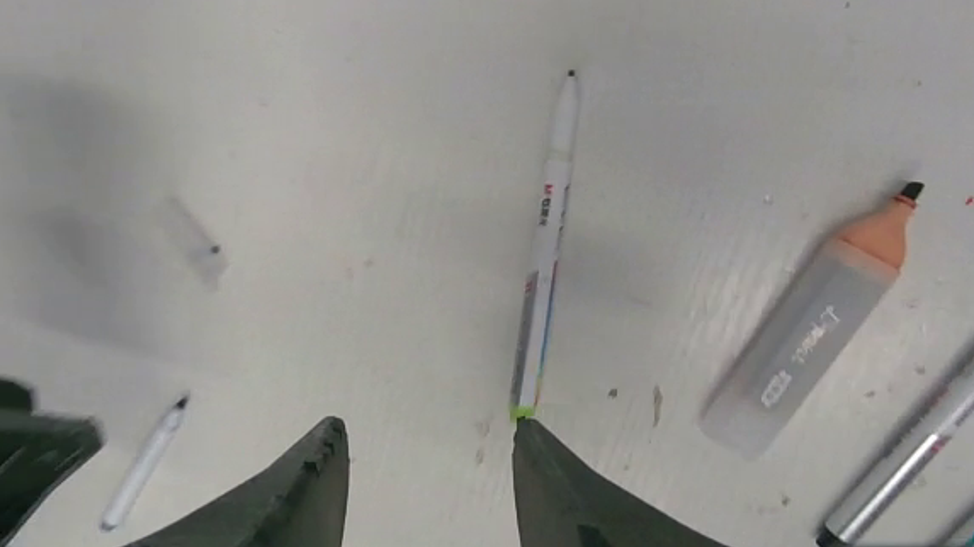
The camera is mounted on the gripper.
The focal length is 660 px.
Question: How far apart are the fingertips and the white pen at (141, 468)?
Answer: 234 mm.

